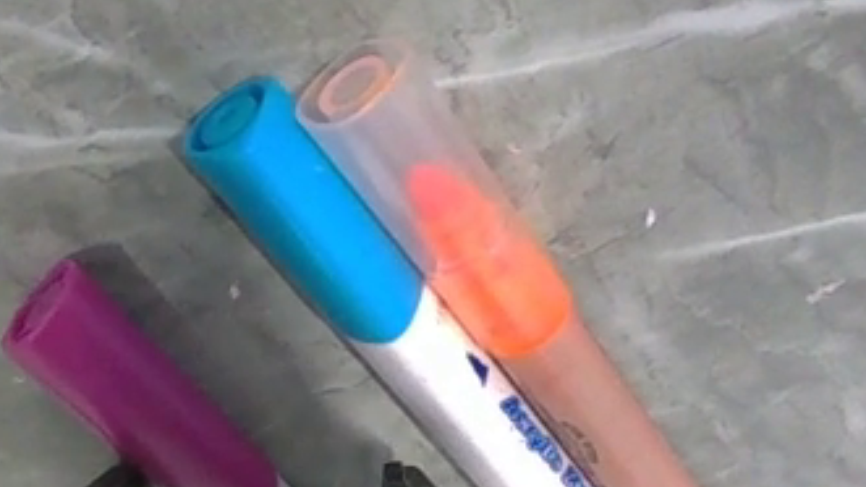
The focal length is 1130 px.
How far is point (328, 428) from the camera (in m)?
0.149
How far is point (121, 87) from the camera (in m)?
0.115
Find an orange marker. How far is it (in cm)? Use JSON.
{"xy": [370, 108], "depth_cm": 10.9}
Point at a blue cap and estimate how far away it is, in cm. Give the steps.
Pixel: (252, 153)
Edge pixels: (215, 102), (407, 324)
Span in pixels = sqrt((407 - 215)^2 + (324 - 102)^2) = 294 px
Real span: about 3.1 cm
Depth = focal length * real span / span in pixels = 1130 * 3.1 / 294 = 11.9 cm
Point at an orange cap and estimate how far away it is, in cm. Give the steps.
Pixel: (501, 284)
Edge pixels: (434, 291), (520, 222)
Span in pixels = sqrt((520 - 434)^2 + (291 - 222)^2) = 110 px
Real span: about 1.2 cm
Depth = focal length * real span / span in pixels = 1130 * 1.2 / 110 = 12.3 cm
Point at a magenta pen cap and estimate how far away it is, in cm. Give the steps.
Pixel: (77, 341)
Edge pixels: (108, 441), (180, 369)
Span in pixels = sqrt((180 - 108)^2 + (441 - 369)^2) = 102 px
Real span: about 1.2 cm
Depth = focal length * real span / span in pixels = 1130 * 1.2 / 102 = 13.3 cm
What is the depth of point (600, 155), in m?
0.128
